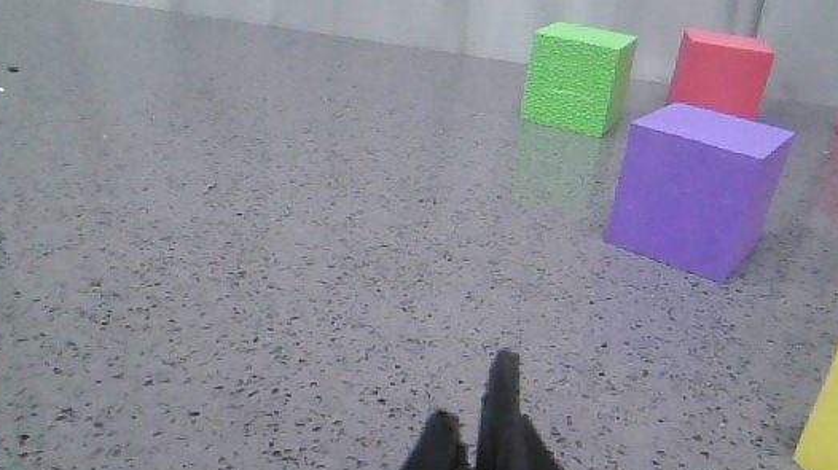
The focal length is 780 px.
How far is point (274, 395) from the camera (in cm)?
23.9
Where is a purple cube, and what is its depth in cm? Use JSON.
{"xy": [700, 176], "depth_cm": 34.1}
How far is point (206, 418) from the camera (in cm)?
22.6
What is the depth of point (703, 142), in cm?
33.6
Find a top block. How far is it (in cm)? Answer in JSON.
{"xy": [720, 74], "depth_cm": 58.5}
